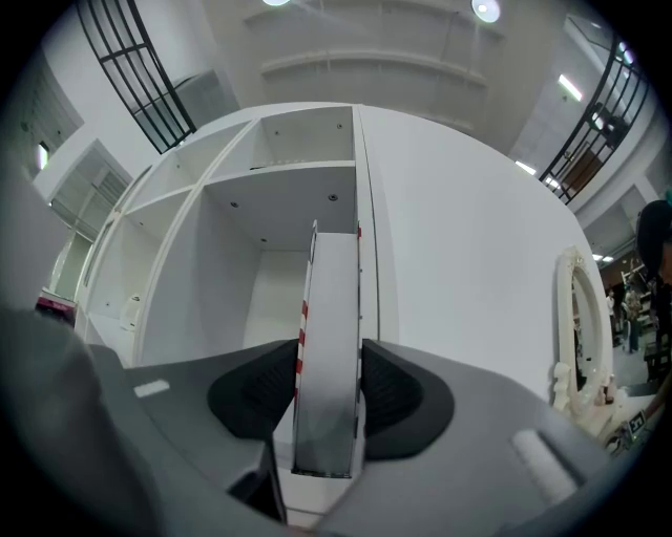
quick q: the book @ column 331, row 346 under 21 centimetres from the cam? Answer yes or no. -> yes
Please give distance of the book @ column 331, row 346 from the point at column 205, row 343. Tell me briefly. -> Roughly 30.5 centimetres in a straight line.
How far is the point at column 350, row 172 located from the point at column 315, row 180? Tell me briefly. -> Roughly 5.6 centimetres in a straight line.
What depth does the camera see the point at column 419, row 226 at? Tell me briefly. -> Depth: 39.2 centimetres.
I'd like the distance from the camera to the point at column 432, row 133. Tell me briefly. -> 59.8 centimetres.
